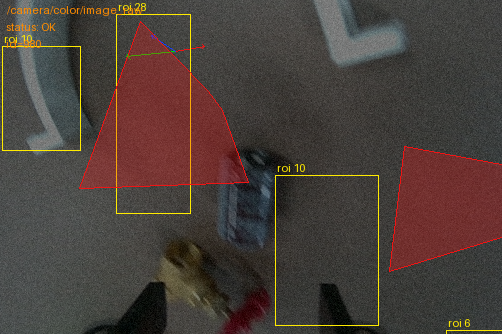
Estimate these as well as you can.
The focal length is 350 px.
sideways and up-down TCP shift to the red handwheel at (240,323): Left 0.3 centimetres and down 2.1 centimetres.
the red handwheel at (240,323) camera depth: 19.2 centimetres.
